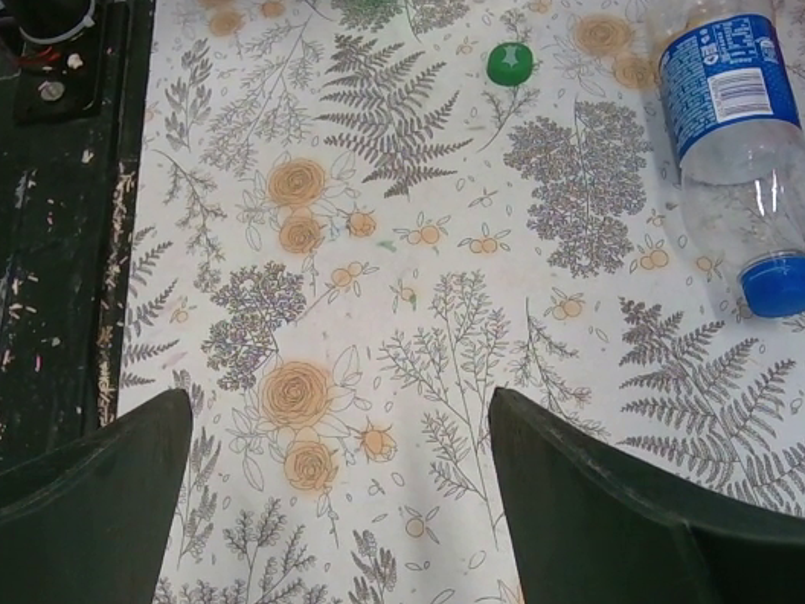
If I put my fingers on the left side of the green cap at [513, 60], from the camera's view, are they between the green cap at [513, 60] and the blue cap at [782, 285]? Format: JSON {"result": "no"}
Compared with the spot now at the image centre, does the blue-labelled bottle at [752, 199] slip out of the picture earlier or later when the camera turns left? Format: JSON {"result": "earlier"}
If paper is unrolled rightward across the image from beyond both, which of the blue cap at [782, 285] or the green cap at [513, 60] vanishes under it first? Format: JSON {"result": "the green cap"}
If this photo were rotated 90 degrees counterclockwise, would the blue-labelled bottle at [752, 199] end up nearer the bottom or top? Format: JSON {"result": "top"}
